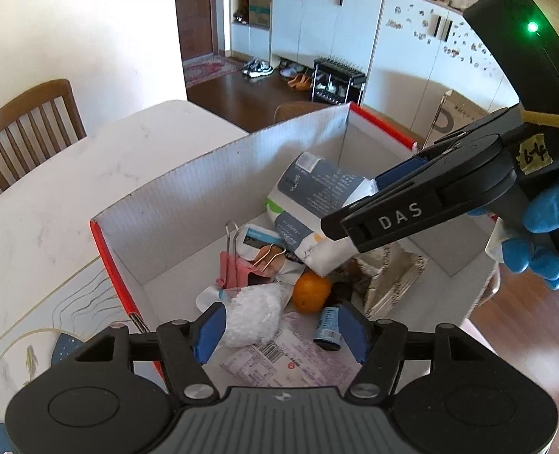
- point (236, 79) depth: 225.8 cm
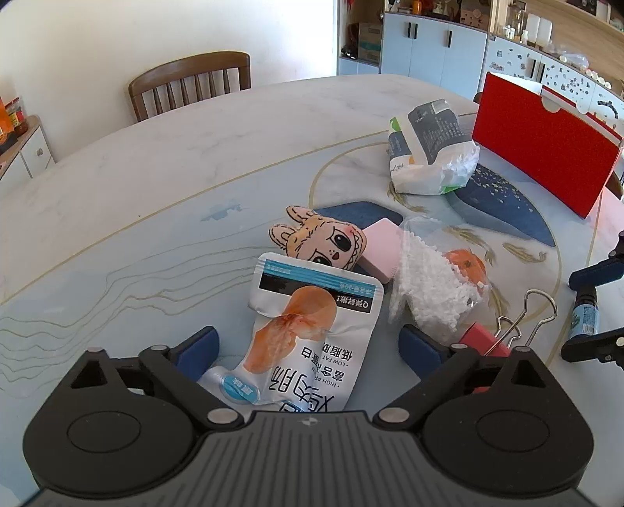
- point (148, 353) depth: 8.5 cm
